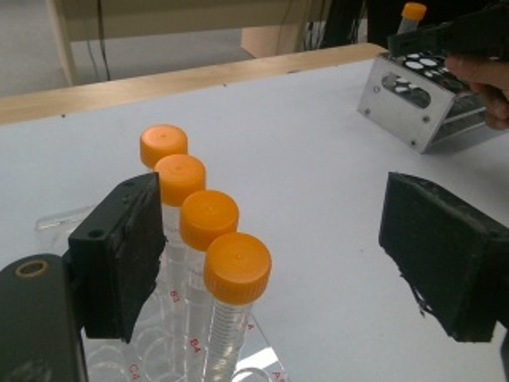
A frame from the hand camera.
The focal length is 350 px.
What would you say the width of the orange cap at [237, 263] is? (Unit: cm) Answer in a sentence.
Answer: It's about 2.0 cm across.
